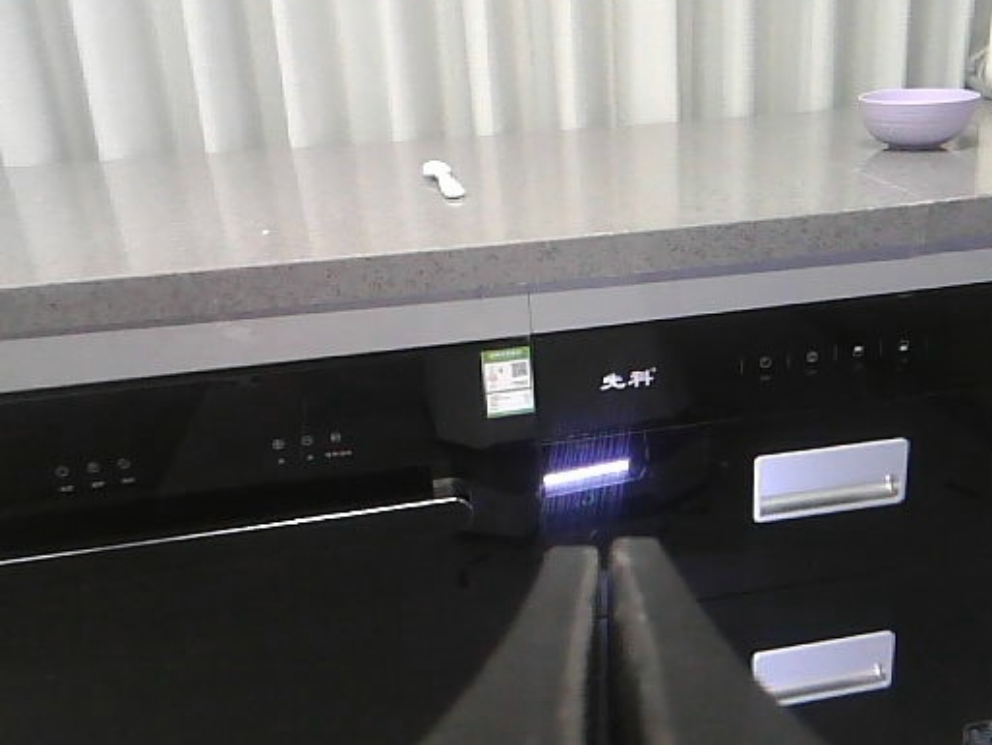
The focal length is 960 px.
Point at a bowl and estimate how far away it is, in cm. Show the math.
Pixel: (909, 117)
Opposite edges: (863, 118), (971, 118)
Span in the image = 971 - 863 = 108 px
Physical span ≈ 11.5 cm
Depth = focal length * physical span / span in the image = 960 * 11.5 / 108 = 102.2 cm
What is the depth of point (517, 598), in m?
0.94
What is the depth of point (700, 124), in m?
1.39
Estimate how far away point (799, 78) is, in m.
1.46
